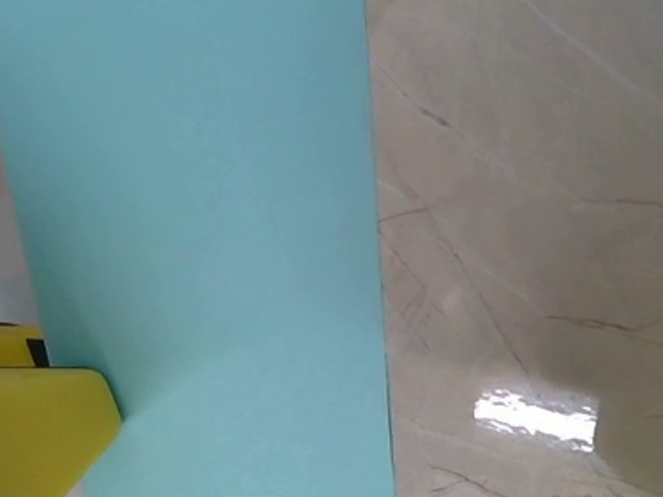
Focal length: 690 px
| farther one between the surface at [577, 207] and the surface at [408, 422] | the surface at [408, 422] |
